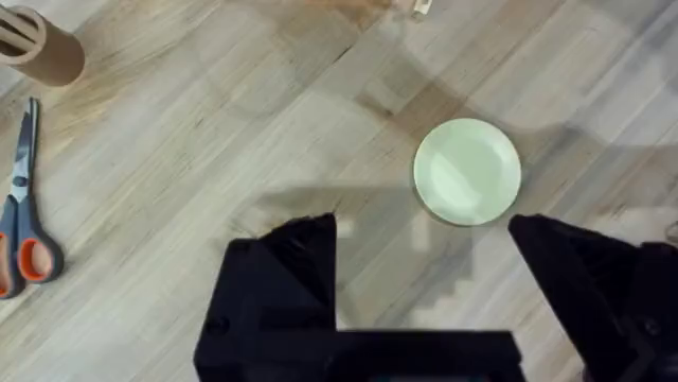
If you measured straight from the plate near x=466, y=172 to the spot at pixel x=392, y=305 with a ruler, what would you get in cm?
about 16.2 cm
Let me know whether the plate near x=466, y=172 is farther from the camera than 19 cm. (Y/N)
Y
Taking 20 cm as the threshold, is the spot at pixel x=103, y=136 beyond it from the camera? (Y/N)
Y
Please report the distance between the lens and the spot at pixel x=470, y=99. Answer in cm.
about 42.7 cm
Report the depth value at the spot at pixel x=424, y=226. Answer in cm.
about 41.3 cm
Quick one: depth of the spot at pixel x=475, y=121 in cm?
about 41.7 cm
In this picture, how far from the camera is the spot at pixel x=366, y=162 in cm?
about 41.9 cm
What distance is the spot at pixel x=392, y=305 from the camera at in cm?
about 40.4 cm
